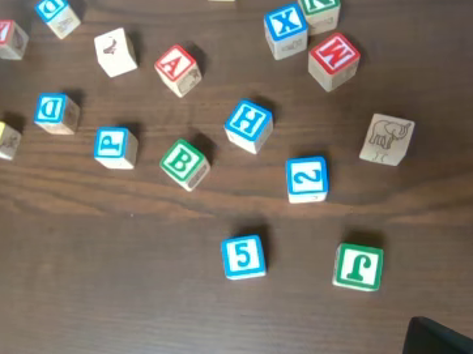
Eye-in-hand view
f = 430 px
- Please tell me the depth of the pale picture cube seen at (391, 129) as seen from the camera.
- Somewhere near 32.4 cm.
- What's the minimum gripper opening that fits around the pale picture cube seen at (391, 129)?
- Probably around 3.0 cm.
